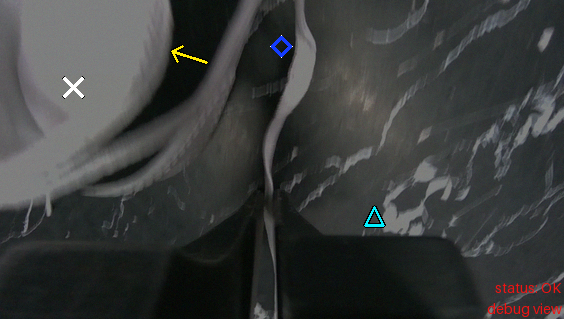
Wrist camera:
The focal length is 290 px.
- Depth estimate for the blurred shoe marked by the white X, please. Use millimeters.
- I'd say 137 mm.
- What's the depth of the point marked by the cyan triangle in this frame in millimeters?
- Estimated at 154 mm.
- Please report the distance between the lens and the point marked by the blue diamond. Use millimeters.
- It's roughly 128 mm from the lens.
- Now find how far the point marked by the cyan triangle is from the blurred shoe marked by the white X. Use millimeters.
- Looks like 164 mm.
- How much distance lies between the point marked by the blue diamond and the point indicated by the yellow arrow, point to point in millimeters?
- They're about 50 mm apart.
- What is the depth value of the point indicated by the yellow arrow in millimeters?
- 131 mm, roughly.
